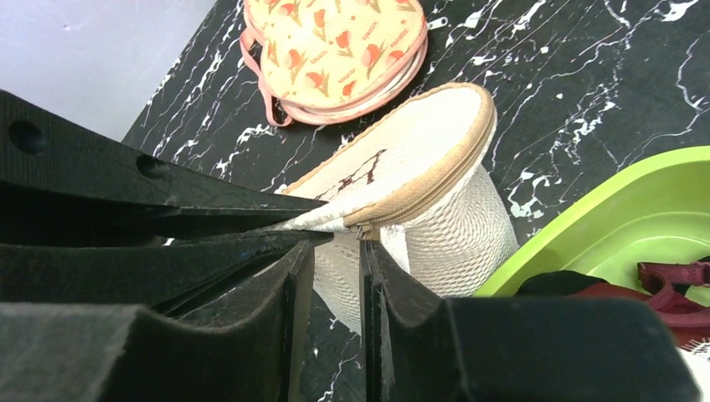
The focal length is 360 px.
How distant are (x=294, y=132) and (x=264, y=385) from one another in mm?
377

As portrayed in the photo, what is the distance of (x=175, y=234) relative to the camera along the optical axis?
134 mm

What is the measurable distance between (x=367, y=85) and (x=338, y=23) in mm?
109

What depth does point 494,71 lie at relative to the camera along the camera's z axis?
33.5 centimetres

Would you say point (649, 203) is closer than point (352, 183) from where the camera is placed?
No

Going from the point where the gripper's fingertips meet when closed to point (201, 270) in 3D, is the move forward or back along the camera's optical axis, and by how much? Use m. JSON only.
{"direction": "back", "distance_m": 0.035}

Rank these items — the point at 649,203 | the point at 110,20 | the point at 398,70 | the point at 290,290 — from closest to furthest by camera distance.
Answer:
1. the point at 290,290
2. the point at 649,203
3. the point at 398,70
4. the point at 110,20

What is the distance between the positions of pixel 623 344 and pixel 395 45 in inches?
14.25

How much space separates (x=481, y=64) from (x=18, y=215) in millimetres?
351

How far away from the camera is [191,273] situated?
0.11 metres

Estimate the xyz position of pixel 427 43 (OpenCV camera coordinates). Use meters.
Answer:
(0.072, -0.161, 0.362)

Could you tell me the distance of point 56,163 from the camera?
0.284 ft

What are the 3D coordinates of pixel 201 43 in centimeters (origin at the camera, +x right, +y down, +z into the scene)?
(-24.5, -25.7, 57.3)

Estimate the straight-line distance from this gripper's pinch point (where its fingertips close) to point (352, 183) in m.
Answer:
0.05

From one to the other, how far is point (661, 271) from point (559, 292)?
0.208 feet

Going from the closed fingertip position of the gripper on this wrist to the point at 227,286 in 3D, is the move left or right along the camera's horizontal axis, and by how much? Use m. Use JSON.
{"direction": "left", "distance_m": 0.035}

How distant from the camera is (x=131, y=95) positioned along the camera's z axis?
61.0 centimetres

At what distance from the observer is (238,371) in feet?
0.20

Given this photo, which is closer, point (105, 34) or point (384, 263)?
point (384, 263)

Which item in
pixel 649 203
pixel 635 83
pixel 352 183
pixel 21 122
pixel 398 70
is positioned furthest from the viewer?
pixel 398 70

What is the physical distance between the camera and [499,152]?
31.4cm

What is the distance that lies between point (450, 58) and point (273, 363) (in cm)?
34.8

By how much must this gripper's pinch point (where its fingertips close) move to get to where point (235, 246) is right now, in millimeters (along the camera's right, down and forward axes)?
(-34, -3, -23)

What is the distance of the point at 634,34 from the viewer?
28.8cm

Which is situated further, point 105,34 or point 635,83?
point 105,34

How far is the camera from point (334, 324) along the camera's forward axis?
34.6 cm

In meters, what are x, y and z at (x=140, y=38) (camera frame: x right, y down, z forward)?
(-0.344, -0.266, 0.574)
